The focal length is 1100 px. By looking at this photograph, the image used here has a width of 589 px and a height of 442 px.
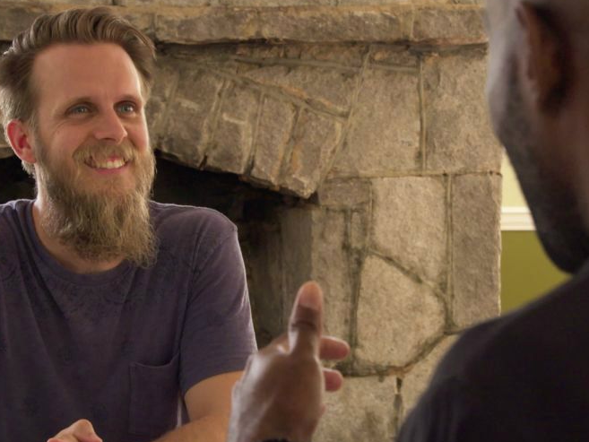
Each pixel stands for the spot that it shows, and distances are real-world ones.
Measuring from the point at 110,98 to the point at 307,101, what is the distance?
1324 millimetres

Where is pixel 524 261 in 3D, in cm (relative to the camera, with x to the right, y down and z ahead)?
(97, 17, 465)

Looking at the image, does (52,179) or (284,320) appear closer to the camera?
(52,179)

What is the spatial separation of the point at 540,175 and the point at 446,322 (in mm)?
2663

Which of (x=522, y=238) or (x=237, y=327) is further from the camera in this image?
(x=522, y=238)

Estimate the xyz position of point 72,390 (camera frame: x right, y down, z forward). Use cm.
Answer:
(-35, 27, 172)

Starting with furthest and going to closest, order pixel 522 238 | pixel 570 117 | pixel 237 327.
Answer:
pixel 522 238, pixel 237 327, pixel 570 117

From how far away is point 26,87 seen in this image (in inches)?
77.0

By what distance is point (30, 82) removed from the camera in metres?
1.95

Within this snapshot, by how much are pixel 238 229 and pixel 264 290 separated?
0.70 feet

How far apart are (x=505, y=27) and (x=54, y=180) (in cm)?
129

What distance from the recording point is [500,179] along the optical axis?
3.36 meters

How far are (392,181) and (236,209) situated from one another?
0.61m

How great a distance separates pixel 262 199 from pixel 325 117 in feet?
1.67

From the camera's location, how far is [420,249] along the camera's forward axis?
3.29 meters

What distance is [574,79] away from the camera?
670mm

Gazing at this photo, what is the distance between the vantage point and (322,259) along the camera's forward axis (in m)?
3.24

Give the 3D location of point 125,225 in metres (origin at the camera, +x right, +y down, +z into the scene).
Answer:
(-0.28, 0.01, 1.80)

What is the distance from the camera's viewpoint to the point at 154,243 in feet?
6.00

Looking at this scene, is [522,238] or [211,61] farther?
[522,238]

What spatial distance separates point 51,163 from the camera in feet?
6.25

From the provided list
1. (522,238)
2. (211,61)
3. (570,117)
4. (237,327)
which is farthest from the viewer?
(522,238)

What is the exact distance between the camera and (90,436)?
142cm
